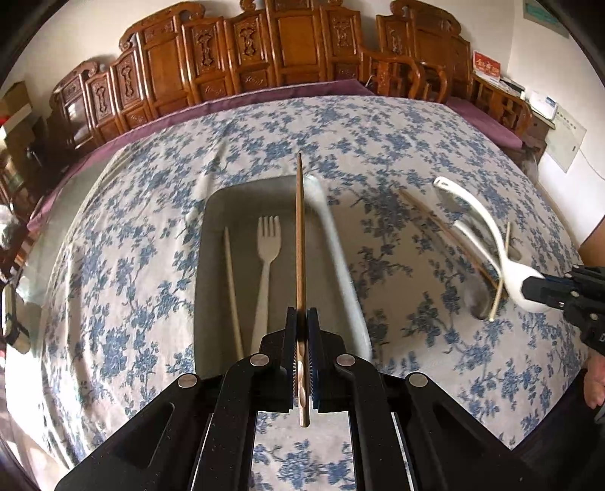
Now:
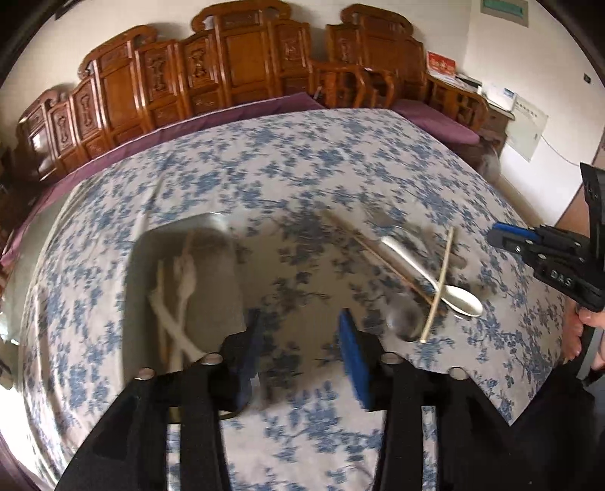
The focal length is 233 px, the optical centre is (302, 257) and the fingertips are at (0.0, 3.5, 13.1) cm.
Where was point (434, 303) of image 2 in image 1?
[498, 288]
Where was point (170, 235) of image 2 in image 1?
[248, 194]
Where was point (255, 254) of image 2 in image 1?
[339, 222]
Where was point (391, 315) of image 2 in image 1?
[465, 293]
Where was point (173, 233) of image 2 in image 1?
[251, 193]
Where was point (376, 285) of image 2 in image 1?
[451, 264]
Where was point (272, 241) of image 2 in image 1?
[354, 211]
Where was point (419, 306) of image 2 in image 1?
[487, 288]
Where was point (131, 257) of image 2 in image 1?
[192, 215]
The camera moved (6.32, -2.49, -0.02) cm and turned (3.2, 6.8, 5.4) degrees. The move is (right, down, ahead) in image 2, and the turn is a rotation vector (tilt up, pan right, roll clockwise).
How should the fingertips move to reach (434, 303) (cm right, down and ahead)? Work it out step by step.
Same point in image 1: (498, 288)
Lens distortion: too large to triangulate
Depth ≈ 22.2 cm
Right of the camera ≈ 14.4 cm
Down from the camera ≈ 5.1 cm
Offset = (right, down, depth) − fingertips = (14.4, 5.1, 22.2) − (0.0, 3.5, 13.1) = (14.4, 1.6, 9.1) cm
Between the fingers? no
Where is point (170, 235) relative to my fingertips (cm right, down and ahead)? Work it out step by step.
Same point in image 1: (248, 194)
Lens distortion: too large to triangulate
Depth ≈ 24.5 cm
Right of the camera ≈ -15.7 cm
Down from the camera ≈ -2.6 cm
Offset = (right, down, depth) − fingertips = (-15.7, -2.6, 24.5) − (0.0, 3.5, 13.1) = (-15.7, -6.1, 11.4) cm
Between the fingers? no
